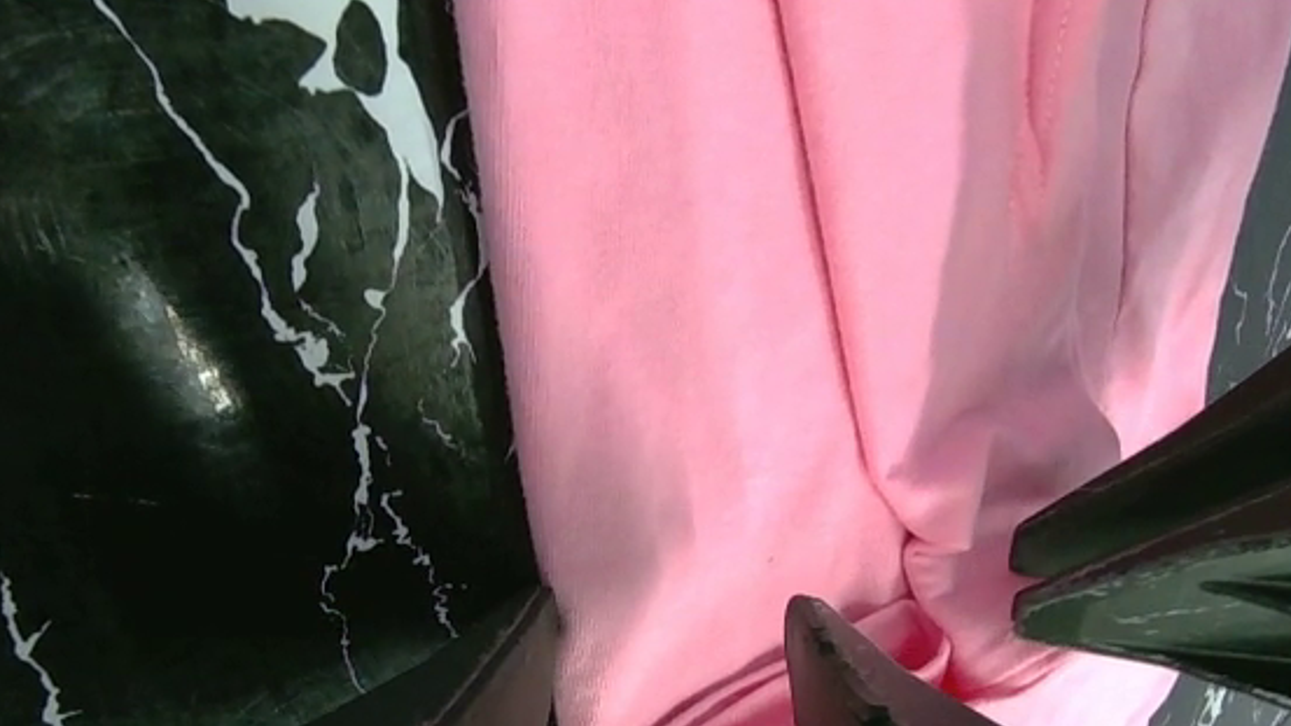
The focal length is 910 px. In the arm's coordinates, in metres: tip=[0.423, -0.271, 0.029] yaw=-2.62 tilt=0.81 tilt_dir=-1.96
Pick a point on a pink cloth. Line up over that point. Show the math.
Pink cloth: at (862, 213)
Where the gripper would land: (634, 595)
Offset right in the picture ~ 0.045 m
Offset up in the picture ~ 0.061 m
Picture right, in the arm's axes = (cos(yaw), sin(yaw)) = (cos(-2.62), sin(-2.62)) = (-0.867, -0.498)
Picture up, in the arm's axes = (-sin(yaw), cos(yaw)) = (0.498, -0.867)
Move = offset right * picture right + offset up * picture up = 0.045 * (-0.867, -0.498) + 0.061 * (0.498, -0.867) = (-0.009, -0.075) m
Goal = tip + move = (0.423, -0.271) + (-0.009, -0.075) = (0.414, -0.346) m
Length of the move = sqrt((-0.009)**2 + (-0.075)**2) = 0.076 m
Lined up before moving (within 0.02 m)? 0.076 >= 0.02, so no
